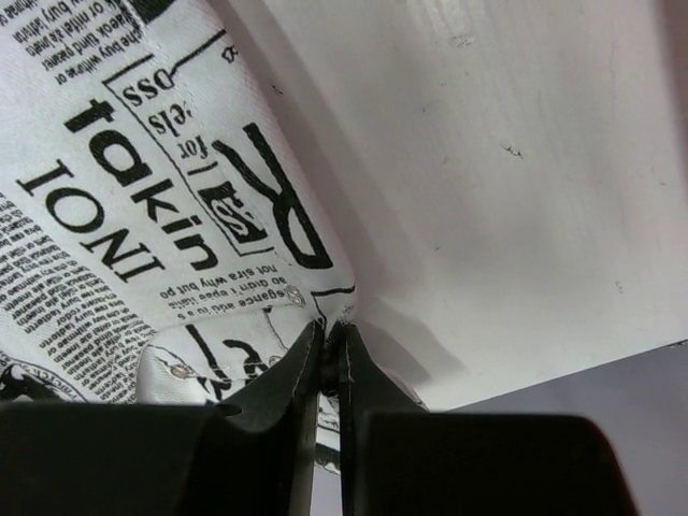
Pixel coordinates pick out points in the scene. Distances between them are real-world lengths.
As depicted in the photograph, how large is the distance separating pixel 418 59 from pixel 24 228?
0.415ft

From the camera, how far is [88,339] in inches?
6.03

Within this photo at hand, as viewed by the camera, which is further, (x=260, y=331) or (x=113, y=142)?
(x=260, y=331)

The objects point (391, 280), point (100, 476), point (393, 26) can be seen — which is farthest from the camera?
point (391, 280)

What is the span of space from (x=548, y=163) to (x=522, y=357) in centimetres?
10.5

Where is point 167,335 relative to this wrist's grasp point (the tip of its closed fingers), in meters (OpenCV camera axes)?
(-0.059, 0.010, 0.006)

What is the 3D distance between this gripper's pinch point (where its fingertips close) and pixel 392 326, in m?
0.041

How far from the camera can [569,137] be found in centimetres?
11.7

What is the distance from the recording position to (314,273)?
0.139 meters

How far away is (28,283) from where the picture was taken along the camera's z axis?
0.456 feet

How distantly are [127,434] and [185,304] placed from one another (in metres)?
0.121

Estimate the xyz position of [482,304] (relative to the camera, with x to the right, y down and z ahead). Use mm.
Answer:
(55, 16, 169)

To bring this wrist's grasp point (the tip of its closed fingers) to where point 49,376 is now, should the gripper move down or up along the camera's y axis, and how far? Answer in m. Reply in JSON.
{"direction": "down", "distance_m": 0.026}

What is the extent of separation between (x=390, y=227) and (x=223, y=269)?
0.057 metres

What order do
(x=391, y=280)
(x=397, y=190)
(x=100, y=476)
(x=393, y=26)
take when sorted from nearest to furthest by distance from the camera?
(x=100, y=476)
(x=393, y=26)
(x=397, y=190)
(x=391, y=280)

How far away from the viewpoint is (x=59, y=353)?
0.154 m

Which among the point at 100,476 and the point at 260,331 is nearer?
the point at 100,476

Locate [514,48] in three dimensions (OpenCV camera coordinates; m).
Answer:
(0.041, -0.052, 0.101)

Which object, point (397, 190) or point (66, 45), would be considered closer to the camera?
point (66, 45)

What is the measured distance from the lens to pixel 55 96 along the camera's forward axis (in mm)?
107

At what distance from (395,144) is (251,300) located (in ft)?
0.233

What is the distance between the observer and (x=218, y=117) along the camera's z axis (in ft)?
0.358

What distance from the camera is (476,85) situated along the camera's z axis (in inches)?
4.23

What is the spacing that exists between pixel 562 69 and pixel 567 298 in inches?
3.68

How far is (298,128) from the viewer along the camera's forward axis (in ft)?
0.382

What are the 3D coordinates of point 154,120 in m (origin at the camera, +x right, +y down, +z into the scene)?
(-0.050, -0.038, 0.111)

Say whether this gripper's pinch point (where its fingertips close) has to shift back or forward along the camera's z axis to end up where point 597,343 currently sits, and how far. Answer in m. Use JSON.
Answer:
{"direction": "forward", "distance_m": 0.037}
